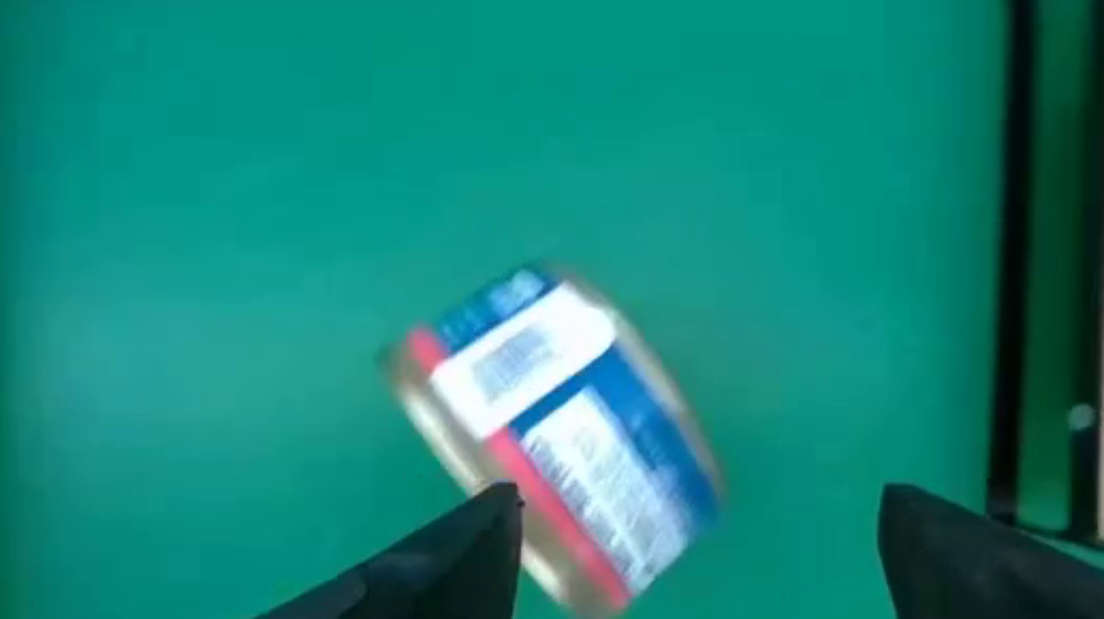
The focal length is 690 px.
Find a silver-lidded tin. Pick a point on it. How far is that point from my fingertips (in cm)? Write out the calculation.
Where the fingertips would meet: pixel (681, 511), depth ≈ 11.0 cm
Silver-lidded tin: pixel (532, 383), depth ≈ 12.7 cm
Ahead = object depth − fingertip depth = 12.7 − 11.0 = 1.7 cm
Right of the fingertips ≈ -2.6 cm
Down from the fingertips ≈ -2.0 cm
Straight-line distance = √(ahead² + right² + down²) = √(1.7² + (-2.6)² + (-2.0)²) = 3.7 cm
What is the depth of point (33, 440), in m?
0.189
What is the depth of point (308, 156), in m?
0.201
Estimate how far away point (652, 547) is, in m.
0.133
